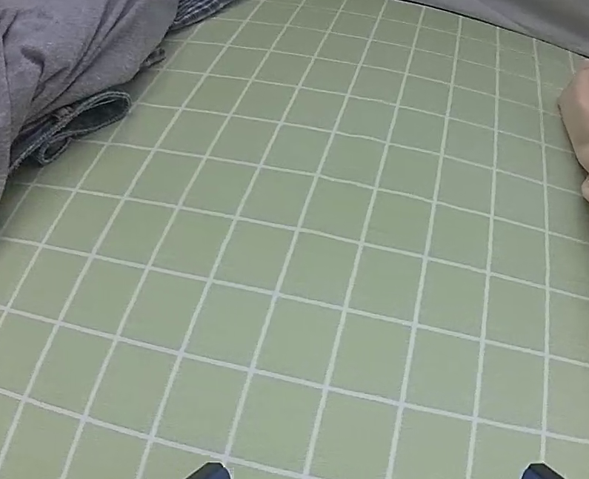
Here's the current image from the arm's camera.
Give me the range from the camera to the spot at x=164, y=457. approximately 241 millimeters
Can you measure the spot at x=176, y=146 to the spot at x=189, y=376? approximately 172 millimeters
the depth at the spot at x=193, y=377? approximately 266 millimeters
